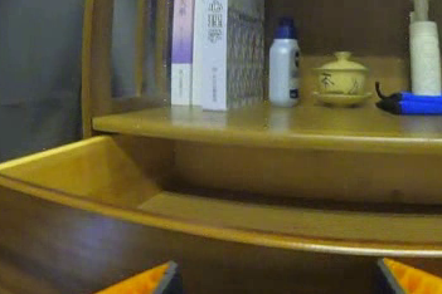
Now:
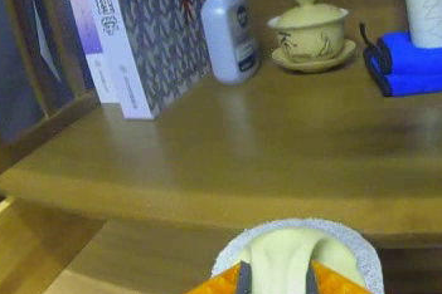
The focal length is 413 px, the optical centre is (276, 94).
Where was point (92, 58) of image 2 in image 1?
[177, 67]
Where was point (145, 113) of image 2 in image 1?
[221, 106]
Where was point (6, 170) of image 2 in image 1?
[109, 115]
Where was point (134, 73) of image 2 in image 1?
[222, 73]
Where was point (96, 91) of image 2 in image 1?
[171, 93]
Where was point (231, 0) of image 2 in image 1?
[291, 45]
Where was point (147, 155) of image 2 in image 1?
[232, 120]
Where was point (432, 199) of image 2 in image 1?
[438, 136]
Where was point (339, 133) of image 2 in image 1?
[370, 120]
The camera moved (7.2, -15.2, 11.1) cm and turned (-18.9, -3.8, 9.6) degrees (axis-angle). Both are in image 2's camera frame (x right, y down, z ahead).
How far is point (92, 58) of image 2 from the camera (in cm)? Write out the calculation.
Match in image 1: (177, 67)
Lens distortion: too large to triangulate
Depth ≈ 39.5 cm
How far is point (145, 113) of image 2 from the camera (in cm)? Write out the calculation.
Match in image 1: (221, 106)
Lens distortion: small
With the camera's turn undone = (221, 106) rotated by (18.9, 3.8, -9.6) degrees = (238, -26)
Disparity in y = -26 − 113 = -139 px
Pixels from centre = -26 − 94 = -120 px
Depth = (focal length × move down − pixels from centre × move ahead) ÷ disparity = (413 × (-15.2) − (-120) × 11.1) ÷ (-139) = (-6277.6 − (-1332)) ÷ (-139) = -4945.6 ÷ (-139) = 35.6 cm
